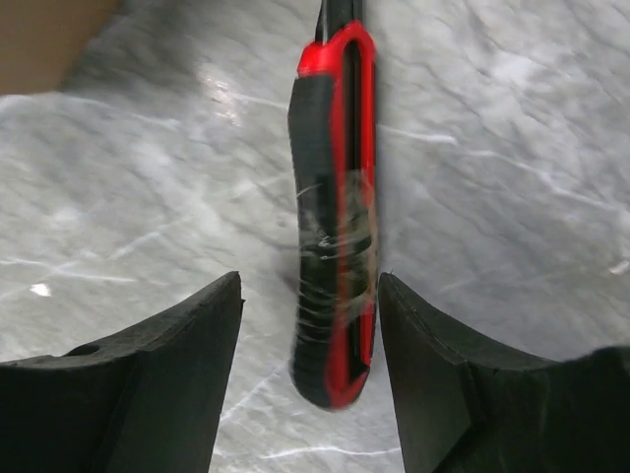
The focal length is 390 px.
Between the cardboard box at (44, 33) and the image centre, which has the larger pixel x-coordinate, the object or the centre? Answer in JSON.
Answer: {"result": "the centre"}
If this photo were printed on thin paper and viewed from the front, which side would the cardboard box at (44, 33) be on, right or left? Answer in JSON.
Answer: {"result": "left"}
